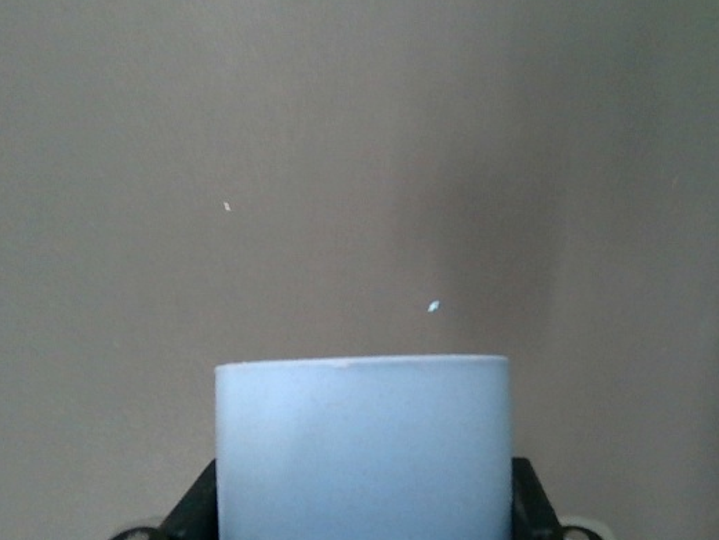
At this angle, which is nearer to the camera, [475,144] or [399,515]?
[399,515]

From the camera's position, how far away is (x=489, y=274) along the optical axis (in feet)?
1.15

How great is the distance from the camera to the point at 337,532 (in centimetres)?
10.3

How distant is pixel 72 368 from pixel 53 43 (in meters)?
0.21

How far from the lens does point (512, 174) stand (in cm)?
35.4

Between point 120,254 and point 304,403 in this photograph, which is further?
point 120,254

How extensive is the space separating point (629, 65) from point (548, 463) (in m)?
0.28

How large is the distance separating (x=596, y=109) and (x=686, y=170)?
76 millimetres

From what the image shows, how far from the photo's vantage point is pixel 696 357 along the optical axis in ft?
1.15

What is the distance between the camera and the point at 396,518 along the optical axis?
0.10 m

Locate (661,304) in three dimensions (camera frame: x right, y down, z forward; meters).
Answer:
(0.207, 0.023, 0.351)

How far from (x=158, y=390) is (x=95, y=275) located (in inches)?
3.27

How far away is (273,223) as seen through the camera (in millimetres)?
352

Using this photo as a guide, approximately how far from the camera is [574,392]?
1.142 feet

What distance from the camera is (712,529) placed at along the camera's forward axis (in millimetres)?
344

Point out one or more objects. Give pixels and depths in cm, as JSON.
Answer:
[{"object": "pale blue wall", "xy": [362, 493], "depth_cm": 10.3}]

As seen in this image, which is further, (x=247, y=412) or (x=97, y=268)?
(x=97, y=268)

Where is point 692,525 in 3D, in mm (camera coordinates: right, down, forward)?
(230, 177, 344)
